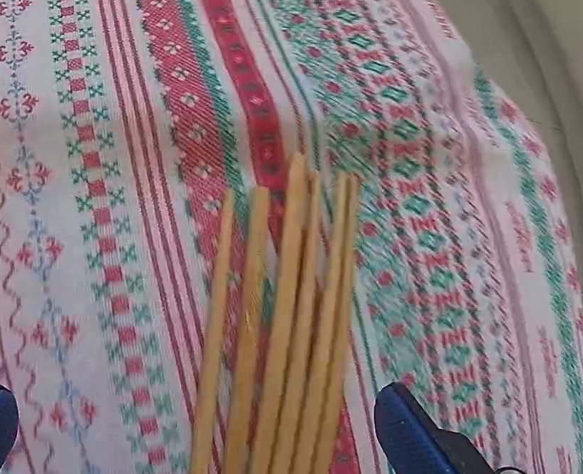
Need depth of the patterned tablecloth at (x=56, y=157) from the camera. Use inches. approx. 5.8 in
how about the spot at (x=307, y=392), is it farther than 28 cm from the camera no
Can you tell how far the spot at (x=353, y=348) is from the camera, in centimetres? approx. 17.2 cm
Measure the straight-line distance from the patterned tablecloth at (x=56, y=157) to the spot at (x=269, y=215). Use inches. approx. 3.4 in
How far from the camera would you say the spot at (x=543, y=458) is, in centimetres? approx. 19.6 cm
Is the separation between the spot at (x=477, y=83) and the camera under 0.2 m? no
